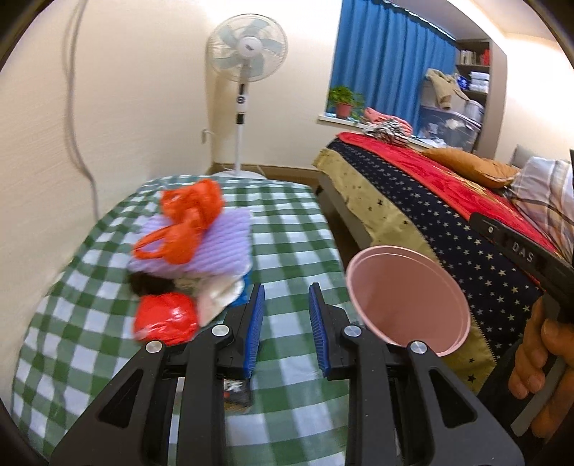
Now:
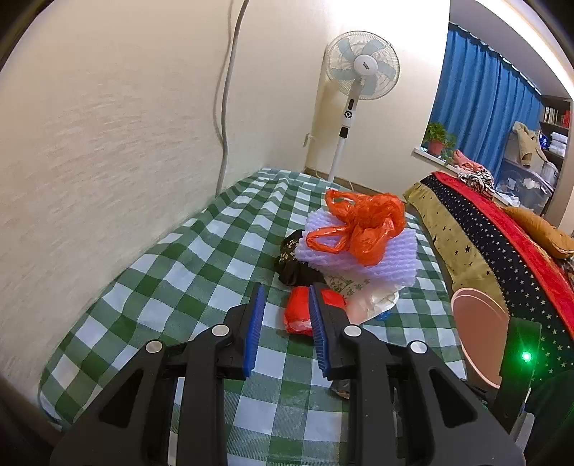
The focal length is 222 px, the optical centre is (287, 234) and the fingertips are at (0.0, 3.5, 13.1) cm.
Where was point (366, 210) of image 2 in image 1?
[178, 205]
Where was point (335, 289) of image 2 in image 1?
[187, 289]
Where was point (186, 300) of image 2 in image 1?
[68, 328]
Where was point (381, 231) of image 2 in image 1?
[184, 225]
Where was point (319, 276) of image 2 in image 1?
[165, 281]
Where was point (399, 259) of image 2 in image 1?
[222, 247]
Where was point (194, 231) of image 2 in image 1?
[71, 267]
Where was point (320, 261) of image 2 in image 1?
[151, 268]
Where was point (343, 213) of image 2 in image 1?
[171, 212]
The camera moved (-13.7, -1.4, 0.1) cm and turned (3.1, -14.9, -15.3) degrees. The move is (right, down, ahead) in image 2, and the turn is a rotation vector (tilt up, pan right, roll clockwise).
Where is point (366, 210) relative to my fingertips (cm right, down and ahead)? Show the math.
Same point in image 1: (178, 205)
Lens distortion: too large to triangulate
Estimated depth ≈ 23.8 cm
Right of the camera ≈ 8.9 cm
Down from the camera ≈ -2.7 cm
From the fingertips = (right, down, depth) − fingertips = (8.9, -2.7, 23.8) − (0.0, 3.5, 13.1) = (8.9, -6.2, 10.7) cm
Between the fingers? no
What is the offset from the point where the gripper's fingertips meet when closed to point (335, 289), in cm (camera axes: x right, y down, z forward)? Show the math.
Same point in image 1: (187, 289)
Lens distortion: too large to triangulate
Estimated depth ≈ 27.5 cm
Right of the camera ≈ 6.3 cm
Down from the camera ≈ 7.1 cm
From the fingertips = (right, down, depth) − fingertips = (6.3, 7.1, 27.5) − (0.0, 3.5, 13.1) = (6.3, 3.6, 14.4) cm
Between the fingers? no
